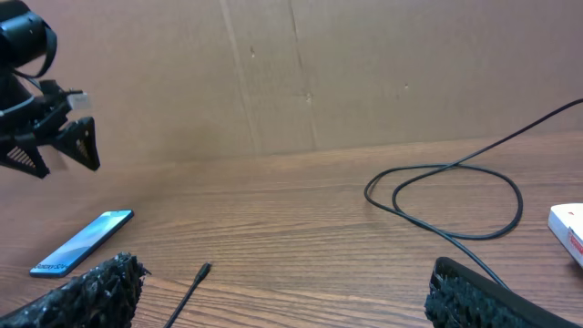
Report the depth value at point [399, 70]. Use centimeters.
Looks like 54.1 centimeters.
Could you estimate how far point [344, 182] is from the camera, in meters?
It's roughly 0.510 meters from the lens.
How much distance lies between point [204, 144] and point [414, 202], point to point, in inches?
Best guess: 20.3 inches.
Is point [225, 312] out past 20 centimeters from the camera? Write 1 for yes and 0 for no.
1
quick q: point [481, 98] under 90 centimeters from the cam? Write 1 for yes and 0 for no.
1
